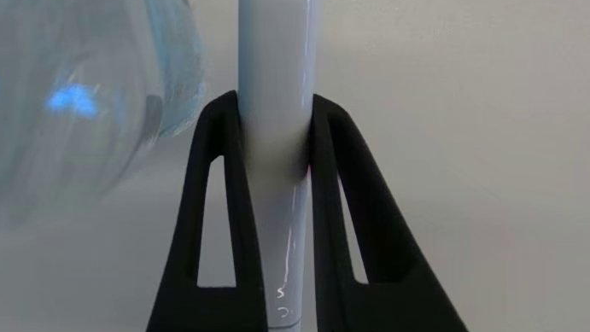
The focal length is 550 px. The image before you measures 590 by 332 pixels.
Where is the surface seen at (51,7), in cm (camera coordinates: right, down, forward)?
(-8.0, -5.2, 17.1)

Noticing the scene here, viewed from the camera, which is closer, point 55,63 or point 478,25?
point 55,63

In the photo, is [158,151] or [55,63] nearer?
[55,63]

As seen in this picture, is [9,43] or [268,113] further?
[9,43]

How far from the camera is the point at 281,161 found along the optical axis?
122mm

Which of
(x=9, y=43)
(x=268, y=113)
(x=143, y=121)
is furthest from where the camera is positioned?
(x=143, y=121)

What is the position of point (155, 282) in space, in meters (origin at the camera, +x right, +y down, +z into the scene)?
(-0.053, 0.044, 0.205)

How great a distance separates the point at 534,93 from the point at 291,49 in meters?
0.13

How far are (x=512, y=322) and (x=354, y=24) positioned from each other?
125 millimetres

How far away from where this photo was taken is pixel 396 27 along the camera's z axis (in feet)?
0.66

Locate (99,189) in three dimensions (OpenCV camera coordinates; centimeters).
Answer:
(-7.3, 0.9, 19.8)

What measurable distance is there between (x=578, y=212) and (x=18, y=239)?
208 millimetres

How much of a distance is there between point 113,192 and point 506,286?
0.492 feet

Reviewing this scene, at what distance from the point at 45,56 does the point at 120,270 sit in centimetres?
8.3

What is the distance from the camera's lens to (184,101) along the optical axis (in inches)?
7.67

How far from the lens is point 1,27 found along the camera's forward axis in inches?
6.66

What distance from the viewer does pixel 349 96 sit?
0.20 metres

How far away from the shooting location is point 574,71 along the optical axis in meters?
0.21

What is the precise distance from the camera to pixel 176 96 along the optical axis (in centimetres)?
19.4

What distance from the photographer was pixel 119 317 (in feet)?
0.67

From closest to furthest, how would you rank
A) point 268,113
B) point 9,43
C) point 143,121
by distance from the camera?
point 268,113 < point 9,43 < point 143,121

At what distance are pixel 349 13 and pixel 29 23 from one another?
11.0 cm

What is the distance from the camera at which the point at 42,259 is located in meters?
0.20
